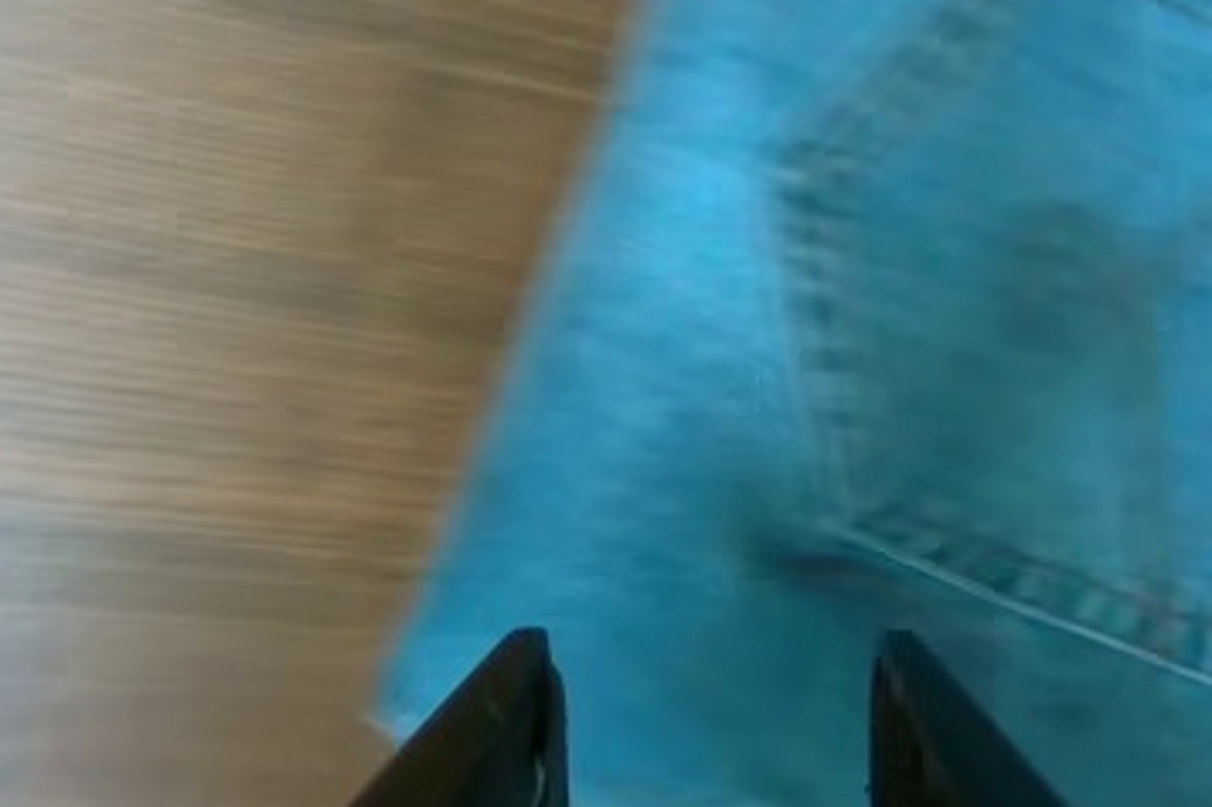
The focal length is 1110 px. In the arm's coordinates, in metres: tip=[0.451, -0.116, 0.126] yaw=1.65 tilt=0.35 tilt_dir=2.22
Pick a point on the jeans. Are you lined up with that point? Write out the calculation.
Jeans: pixel (1172, 321)
Spot straight below the gripper: (524, 282)
Error right in the image ≈ 0.160 m
Error up in the image ≈ -0.022 m
Image right, in the arm's axes = (cos(yaw), sin(yaw)) = (cos(1.65), sin(1.65)) = (-0.079, 0.997)
Image up, in the arm's axes = (-sin(yaw), cos(yaw)) = (-0.997, -0.079)
Move = error right * image right + error up * image up = 0.160 * (-0.079, 0.997) + (-0.022) * (-0.997, -0.079) = (0.009, 0.161) m
Target = tip + move = (0.451, -0.116) + (0.009, 0.161) = (0.460, 0.045) m
Distance to move = sqrt(0.009^2 + 0.161^2) = 0.161 m
Lined up (within 0.02 m)? 0.161 >= 0.02, so no
